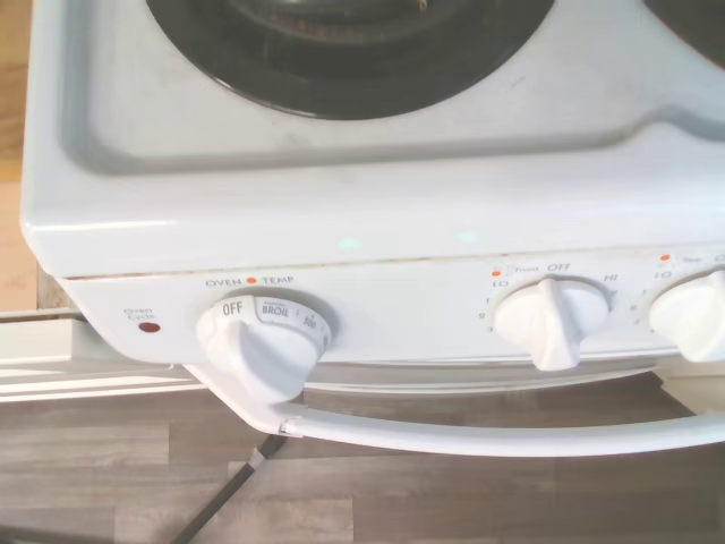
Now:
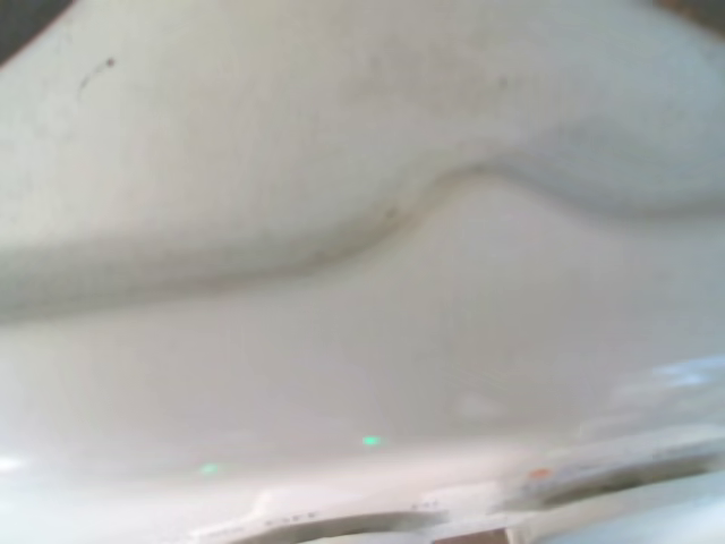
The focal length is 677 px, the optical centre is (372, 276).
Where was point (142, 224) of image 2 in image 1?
[532, 134]
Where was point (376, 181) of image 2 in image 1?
[616, 124]
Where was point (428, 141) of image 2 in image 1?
[636, 112]
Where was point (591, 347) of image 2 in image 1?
[695, 181]
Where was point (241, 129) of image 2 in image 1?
[568, 104]
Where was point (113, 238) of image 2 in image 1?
[522, 137]
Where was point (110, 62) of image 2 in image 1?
[523, 78]
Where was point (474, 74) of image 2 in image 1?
[653, 90]
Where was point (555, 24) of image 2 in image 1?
[685, 75]
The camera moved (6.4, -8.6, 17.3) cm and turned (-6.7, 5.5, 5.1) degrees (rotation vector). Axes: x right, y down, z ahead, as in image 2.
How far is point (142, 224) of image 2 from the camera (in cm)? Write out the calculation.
In image 1: (532, 134)
Lens distortion: small
With the camera's turn undone = (532, 134) rotated by (6.7, -5.5, -5.1) degrees = (452, 41)
Disparity in x = 452 - 142 = 310 px
Pixels from centre = 452 - 372 = 80 px
Depth = (focal length * move right - pixels from centre * move ahead) / disparity = (677 * 6.4 - 80 * 17.3) / 310 = (4332.8 - 1384) / 310 = 2948.8 / 310 = 9.5 cm
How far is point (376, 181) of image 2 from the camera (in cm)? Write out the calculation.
In image 1: (616, 124)
Lens distortion: small
With the camera's turn undone = (616, 124) rotated by (6.7, -5.5, -5.1) degrees = (534, 25)
Disparity in x = 534 - 376 = 158 px
Pixels from centre = 534 - 372 = 162 px
Depth = (focal length * move right - pixels from centre * move ahead) / disparity = (677 * 6.4 - 162 * 17.3) / 158 = (4332.8 - 2802.6) / 158 = 1530.2 / 158 = 9.7 cm
